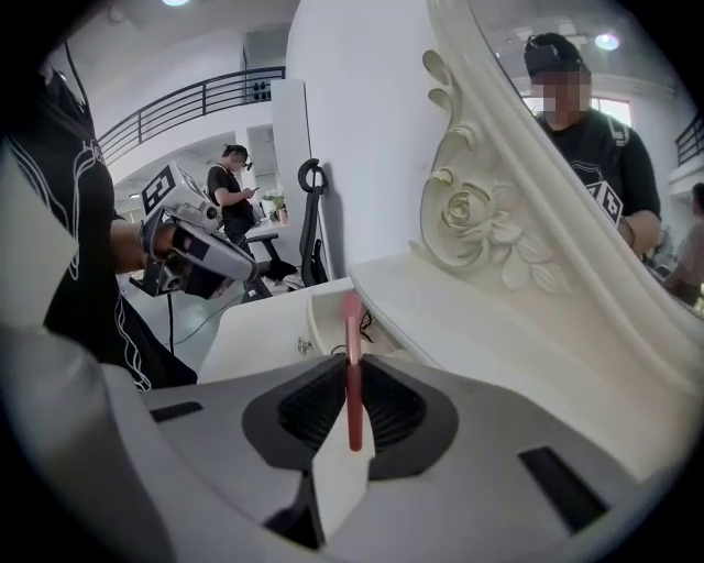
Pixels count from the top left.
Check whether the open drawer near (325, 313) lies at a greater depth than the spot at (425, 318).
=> yes
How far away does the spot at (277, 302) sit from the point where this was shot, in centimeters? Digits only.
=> 35.7
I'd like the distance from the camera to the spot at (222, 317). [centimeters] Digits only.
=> 31.5
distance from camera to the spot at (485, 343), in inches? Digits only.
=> 4.9
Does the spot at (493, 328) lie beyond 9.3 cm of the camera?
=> yes
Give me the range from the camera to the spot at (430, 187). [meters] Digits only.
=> 0.214
